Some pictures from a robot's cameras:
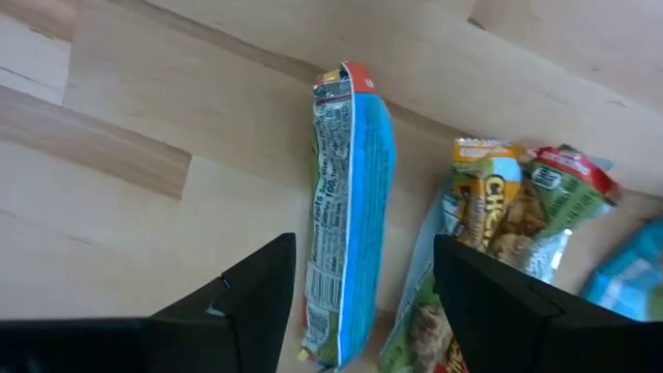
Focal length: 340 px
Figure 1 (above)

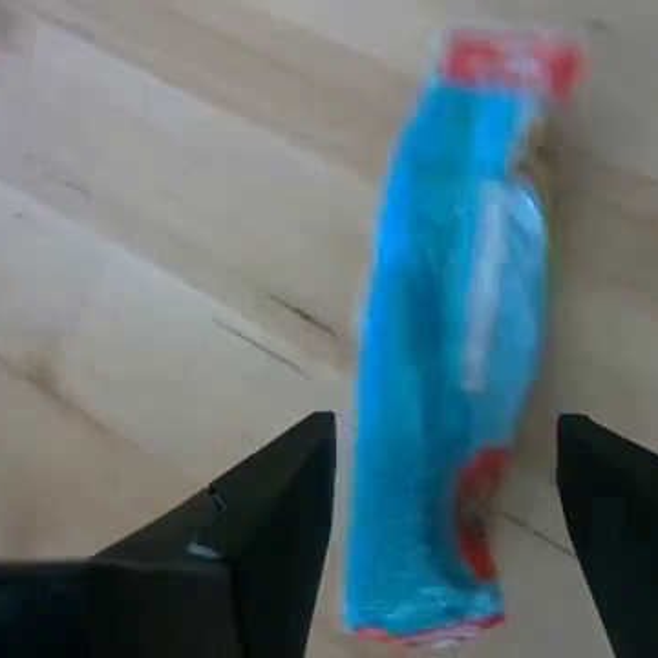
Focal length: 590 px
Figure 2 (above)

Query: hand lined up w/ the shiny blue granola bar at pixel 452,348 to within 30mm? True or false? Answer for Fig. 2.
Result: true
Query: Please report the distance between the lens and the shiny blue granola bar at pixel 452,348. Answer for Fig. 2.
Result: 118mm
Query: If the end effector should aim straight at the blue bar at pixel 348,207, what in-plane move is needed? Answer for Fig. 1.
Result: left by 5mm, up by 9mm
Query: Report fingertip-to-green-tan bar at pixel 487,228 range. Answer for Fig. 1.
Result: 51mm
